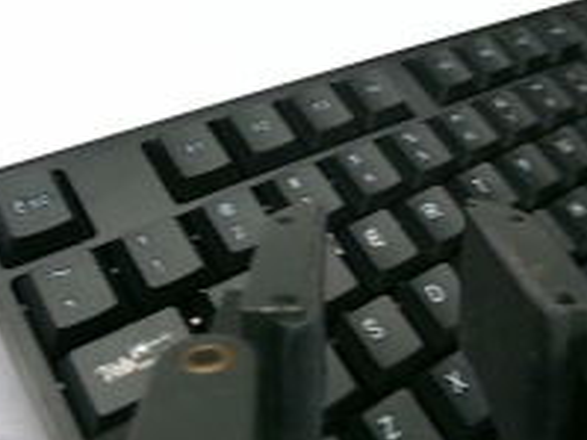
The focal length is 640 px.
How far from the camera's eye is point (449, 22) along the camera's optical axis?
0.247 m

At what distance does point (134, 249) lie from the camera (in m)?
0.137

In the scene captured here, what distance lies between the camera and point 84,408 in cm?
12.0

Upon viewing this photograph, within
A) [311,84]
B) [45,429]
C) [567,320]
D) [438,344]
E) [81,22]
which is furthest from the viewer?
[81,22]

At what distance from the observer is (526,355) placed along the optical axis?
0.244 ft

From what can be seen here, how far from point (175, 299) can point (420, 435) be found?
57mm

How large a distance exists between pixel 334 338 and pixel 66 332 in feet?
0.180

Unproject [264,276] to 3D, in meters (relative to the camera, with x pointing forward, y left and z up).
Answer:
(0.083, 0.004, -0.007)

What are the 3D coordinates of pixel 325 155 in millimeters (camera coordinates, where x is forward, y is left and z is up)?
(164, -9, 17)

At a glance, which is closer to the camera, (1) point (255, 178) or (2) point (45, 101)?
(1) point (255, 178)

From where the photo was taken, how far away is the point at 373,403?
0.135 metres

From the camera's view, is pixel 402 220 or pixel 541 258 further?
pixel 402 220

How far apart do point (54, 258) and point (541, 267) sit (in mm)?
96

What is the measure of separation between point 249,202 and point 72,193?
39 mm

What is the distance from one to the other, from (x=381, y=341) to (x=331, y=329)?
0.012 metres

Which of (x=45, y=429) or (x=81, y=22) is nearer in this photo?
(x=45, y=429)

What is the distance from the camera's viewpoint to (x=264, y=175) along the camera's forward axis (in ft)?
0.516

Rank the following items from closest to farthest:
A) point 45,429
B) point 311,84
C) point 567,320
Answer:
point 567,320
point 45,429
point 311,84

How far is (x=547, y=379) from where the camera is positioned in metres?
0.071

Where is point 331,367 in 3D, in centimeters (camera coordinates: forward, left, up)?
(13.2, -0.8, -3.0)

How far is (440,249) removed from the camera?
156 mm

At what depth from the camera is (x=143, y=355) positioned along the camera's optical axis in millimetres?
126

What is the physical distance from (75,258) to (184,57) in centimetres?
9.2
